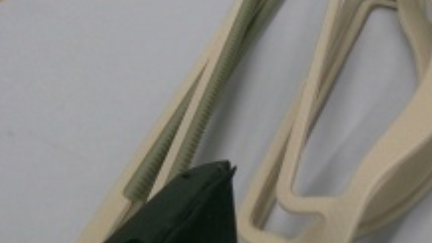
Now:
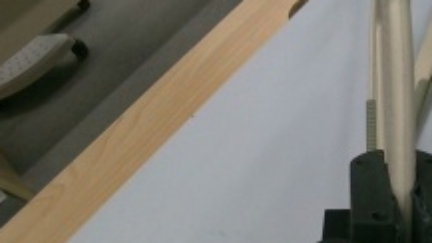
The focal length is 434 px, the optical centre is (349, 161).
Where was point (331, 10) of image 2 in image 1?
out of view
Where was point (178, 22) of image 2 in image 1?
out of view
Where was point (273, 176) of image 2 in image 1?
[86, 72]
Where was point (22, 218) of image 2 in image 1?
out of view
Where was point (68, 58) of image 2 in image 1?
out of view
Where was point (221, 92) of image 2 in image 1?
out of view
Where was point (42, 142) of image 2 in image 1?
out of view
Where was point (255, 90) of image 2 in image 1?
out of view
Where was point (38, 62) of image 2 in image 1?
out of view
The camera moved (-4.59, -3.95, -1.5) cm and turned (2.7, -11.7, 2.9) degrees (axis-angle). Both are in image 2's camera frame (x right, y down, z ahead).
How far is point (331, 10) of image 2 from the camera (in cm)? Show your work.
Match in image 1: out of view, so can't triangulate
Estimated depth ≈ 34.1 cm
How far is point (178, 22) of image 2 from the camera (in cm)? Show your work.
Match in image 1: out of view, so can't triangulate
Estimated depth ≈ 153.6 cm
